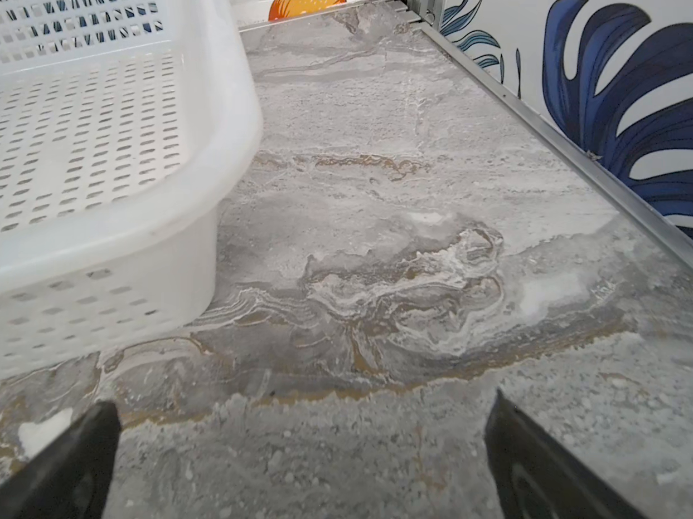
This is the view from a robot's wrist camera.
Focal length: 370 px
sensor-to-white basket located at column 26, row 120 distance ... 30.2 centimetres
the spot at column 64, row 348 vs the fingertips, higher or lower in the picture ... Higher
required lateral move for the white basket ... Left
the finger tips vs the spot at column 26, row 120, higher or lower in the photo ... Lower
